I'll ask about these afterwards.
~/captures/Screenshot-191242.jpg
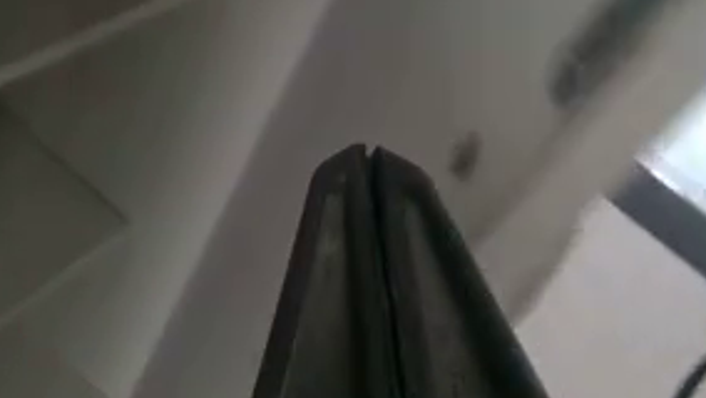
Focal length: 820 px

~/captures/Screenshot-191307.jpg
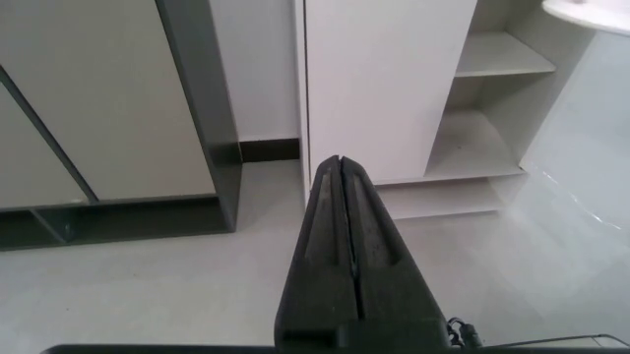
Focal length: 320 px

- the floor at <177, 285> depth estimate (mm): 586
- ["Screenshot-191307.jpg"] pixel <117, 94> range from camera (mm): 442
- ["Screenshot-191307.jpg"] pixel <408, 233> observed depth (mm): 672
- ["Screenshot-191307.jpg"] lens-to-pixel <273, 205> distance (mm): 717
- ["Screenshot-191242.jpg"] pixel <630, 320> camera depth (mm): 1185
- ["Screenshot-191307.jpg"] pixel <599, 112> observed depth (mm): 479
